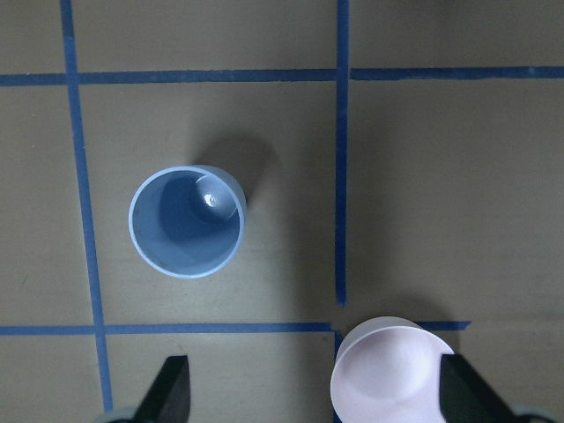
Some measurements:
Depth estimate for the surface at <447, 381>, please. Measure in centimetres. Roughly 13.8 cm.
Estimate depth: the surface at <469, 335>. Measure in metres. The camera is 0.405 m from the surface at <469, 335>.
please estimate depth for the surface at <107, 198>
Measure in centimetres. 38.2 cm from the camera.
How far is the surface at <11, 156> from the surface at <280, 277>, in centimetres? The distance is about 27.4 cm.
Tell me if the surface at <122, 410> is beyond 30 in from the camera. no
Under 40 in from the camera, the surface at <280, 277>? yes
